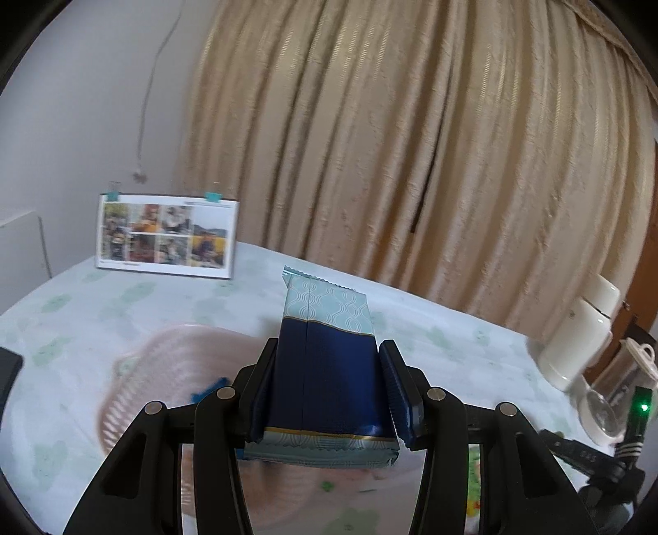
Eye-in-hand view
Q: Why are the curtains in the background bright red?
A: The curtains aren't red; they are beige with a slight golden sheen.
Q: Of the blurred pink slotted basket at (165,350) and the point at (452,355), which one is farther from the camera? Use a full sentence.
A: Between the point at (452,355) and the blurred pink slotted basket at (165,350), the greater distance from the camera belongs to the point at (452,355).
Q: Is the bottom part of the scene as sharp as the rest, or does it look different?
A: Hazier and blurrier near the bottom
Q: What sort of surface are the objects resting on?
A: A pale table with a faint green pattern
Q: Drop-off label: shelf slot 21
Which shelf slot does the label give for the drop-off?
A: Slot 21
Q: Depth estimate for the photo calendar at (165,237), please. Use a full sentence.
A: Relative to the camera, the photo calendar at (165,237) sits at a depth of 37.8 centimeters.
